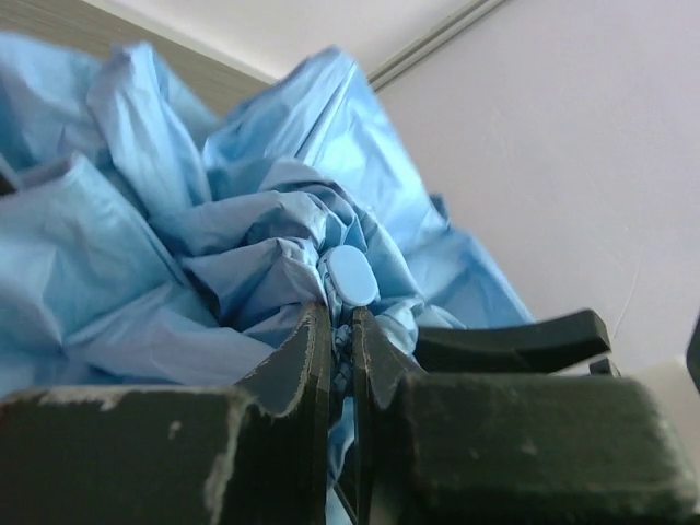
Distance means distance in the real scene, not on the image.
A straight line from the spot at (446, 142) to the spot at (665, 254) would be 0.389 m long.
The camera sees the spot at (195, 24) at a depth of 0.601 m.
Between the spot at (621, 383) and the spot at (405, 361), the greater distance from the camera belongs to the spot at (405, 361).
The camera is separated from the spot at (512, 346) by 0.188 m.
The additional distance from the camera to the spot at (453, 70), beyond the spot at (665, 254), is 0.167 m.
